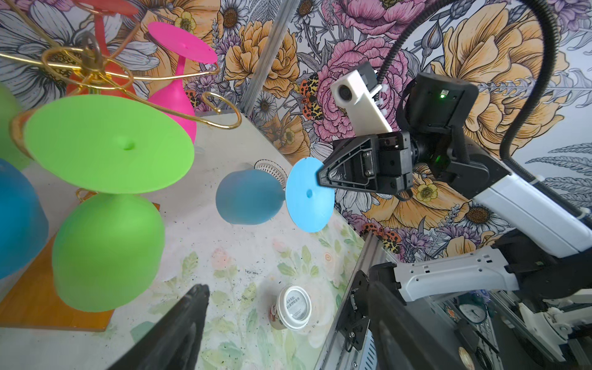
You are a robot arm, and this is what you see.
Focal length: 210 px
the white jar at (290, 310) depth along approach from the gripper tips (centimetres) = 18.8
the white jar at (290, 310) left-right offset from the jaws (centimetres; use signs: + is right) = 0.8
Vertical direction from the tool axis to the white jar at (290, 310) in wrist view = down
